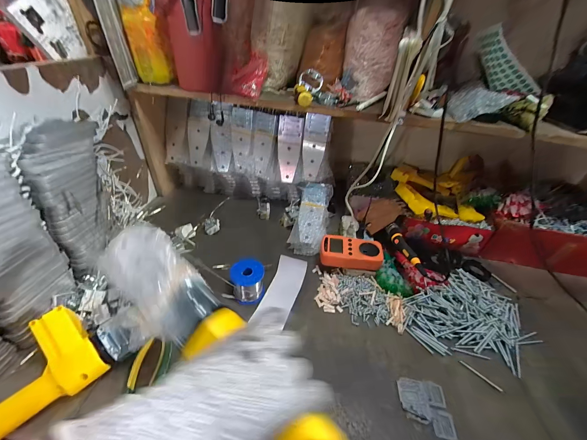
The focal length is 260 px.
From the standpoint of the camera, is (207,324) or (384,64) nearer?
(207,324)

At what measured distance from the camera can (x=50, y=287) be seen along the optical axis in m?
0.424

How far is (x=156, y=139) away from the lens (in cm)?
67.2

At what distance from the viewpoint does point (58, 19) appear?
0.463m

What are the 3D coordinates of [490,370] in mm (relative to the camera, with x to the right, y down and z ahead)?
(319, 243, 414)

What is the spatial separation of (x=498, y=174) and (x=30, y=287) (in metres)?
0.964

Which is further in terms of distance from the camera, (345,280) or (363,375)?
(345,280)

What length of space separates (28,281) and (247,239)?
46.8 cm

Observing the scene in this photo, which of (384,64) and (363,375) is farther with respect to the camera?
(384,64)

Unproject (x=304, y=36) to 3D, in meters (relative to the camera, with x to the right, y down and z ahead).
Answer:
(0.022, -0.385, 0.538)

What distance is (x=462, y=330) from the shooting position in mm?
462

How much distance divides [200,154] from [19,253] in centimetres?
41.4

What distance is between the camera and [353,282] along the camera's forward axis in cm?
54.0

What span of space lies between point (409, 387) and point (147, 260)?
16.48 inches

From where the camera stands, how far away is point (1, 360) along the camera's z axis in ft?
1.229

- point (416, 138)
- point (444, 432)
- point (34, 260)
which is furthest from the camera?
point (416, 138)

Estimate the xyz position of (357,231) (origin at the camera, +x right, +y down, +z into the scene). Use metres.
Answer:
(0.158, 0.028, 0.629)

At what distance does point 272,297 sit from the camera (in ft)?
1.663

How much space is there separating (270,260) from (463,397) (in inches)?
15.52

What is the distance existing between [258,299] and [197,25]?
50.5cm

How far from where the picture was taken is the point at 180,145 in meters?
0.699

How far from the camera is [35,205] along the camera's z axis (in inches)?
15.70

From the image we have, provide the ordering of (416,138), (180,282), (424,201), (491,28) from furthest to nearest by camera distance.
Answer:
1. (416,138)
2. (424,201)
3. (491,28)
4. (180,282)
